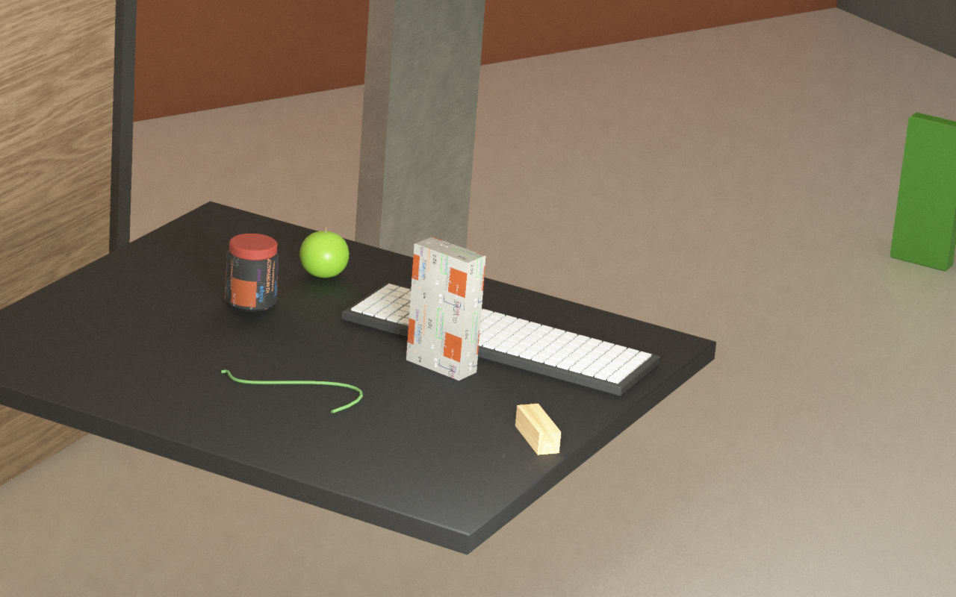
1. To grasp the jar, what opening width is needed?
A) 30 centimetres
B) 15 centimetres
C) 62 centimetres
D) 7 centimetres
D)
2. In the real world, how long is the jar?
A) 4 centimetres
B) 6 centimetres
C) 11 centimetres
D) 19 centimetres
C)
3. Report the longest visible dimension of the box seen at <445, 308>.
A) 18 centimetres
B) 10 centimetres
A)
